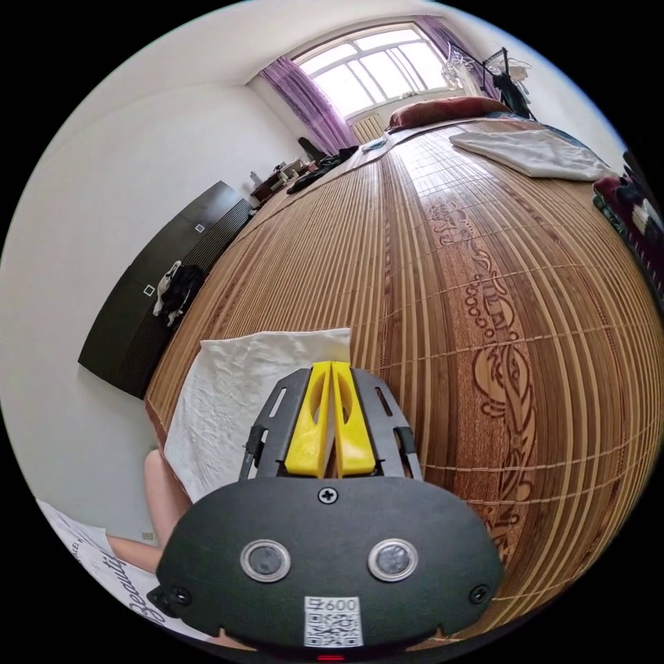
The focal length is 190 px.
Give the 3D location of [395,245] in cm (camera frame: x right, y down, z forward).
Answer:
(8.8, -13.1, 24.3)

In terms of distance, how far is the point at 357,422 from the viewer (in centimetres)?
7.2

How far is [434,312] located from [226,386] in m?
0.335

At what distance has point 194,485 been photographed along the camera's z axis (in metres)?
0.242

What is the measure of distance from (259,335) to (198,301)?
0.872 metres

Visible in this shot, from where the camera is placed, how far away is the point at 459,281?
0.497 feet

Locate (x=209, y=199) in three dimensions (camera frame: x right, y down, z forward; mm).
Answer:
(-1209, -1390, 1404)

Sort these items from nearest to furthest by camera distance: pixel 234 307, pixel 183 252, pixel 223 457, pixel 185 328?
pixel 223 457 → pixel 234 307 → pixel 185 328 → pixel 183 252

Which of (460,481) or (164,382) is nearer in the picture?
(460,481)

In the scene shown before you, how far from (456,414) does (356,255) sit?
26.5 centimetres

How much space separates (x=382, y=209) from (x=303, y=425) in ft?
1.285

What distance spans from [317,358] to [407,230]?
0.214 meters

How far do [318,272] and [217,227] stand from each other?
182.0cm

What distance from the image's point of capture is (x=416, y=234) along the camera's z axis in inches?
8.62

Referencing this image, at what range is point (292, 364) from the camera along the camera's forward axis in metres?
0.247

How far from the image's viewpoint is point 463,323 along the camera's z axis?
13.5cm

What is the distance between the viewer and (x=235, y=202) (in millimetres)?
1619

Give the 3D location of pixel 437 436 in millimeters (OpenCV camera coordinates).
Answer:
(72, 66, 113)

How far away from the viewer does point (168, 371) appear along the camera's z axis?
26.13 inches

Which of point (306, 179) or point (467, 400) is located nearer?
point (467, 400)

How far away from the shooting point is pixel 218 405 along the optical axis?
11.94 inches

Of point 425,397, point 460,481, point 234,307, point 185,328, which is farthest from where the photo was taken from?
point 185,328

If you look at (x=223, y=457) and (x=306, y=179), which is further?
(x=306, y=179)
